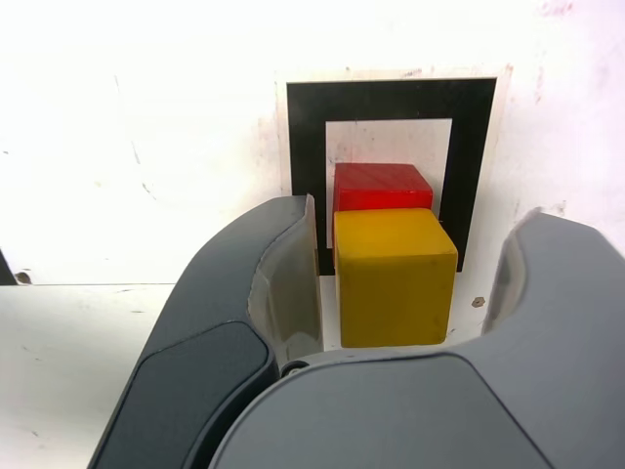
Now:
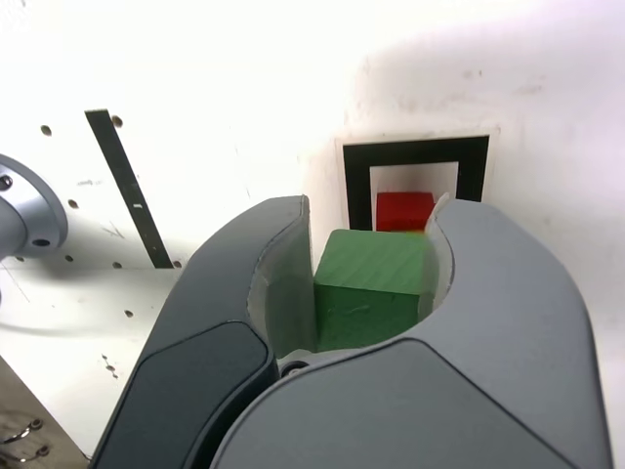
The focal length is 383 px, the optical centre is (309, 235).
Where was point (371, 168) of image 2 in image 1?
[328, 124]
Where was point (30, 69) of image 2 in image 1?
out of view
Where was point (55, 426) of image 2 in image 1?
out of view
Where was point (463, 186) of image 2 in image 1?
[456, 155]
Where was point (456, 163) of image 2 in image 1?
[449, 121]
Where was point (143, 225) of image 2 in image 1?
out of view
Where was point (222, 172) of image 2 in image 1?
[97, 122]
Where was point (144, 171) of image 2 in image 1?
out of view
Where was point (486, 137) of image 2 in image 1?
[493, 81]
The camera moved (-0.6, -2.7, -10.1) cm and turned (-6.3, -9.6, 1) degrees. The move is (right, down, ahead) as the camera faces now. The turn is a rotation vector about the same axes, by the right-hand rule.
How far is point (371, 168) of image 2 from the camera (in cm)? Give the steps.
In image 1: (328, 124)
Lens distortion: small
Without the rotation = (328, 124) rotated by (6.3, 9.6, -1) degrees = (393, 72)
Parallax in y = 72 - 168 = -96 px
Pixels from centre = 72 - 235 = -163 px
Depth = (focal length · move down - pixels from centre · move ahead) / parallax = (383 · (-2.7) - (-163) · (-10.1)) / (-96) = (-1034.1 - 1646.3) / (-96) = -2680.4 / (-96) = 27.9 cm
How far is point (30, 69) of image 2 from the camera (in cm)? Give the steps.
In image 1: out of view, so can't triangulate
Depth ≈ 27.3 cm
